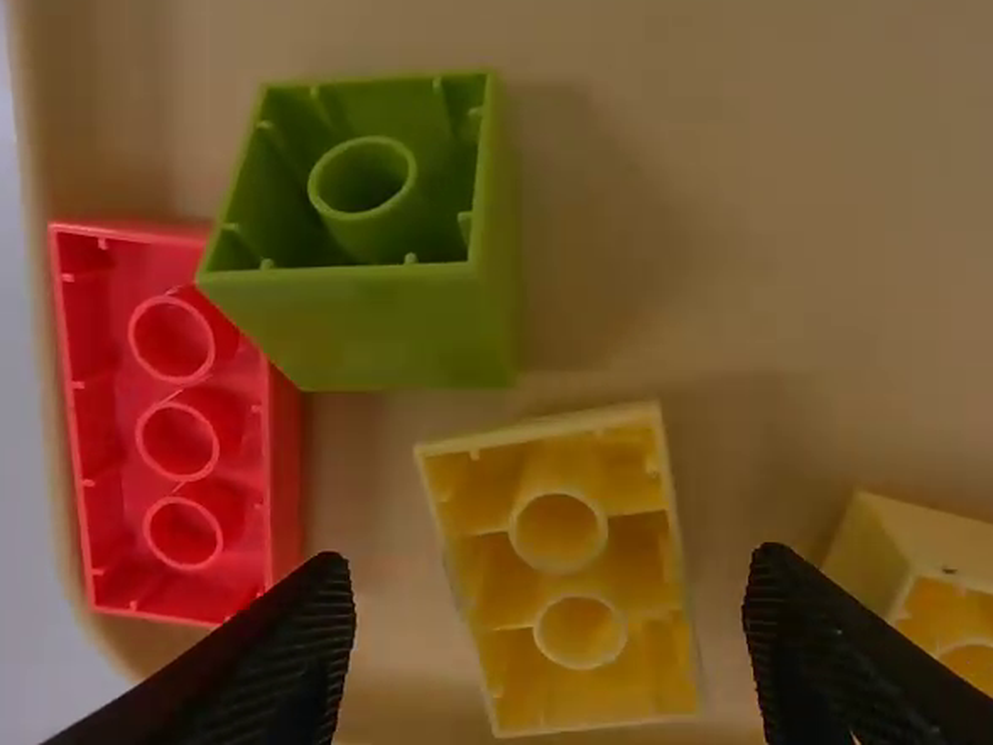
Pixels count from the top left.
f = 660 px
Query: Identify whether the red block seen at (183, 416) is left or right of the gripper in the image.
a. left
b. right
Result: a. left
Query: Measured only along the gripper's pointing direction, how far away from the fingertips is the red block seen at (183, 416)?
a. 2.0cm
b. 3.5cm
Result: a. 2.0cm
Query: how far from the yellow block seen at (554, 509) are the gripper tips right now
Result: 1.1cm
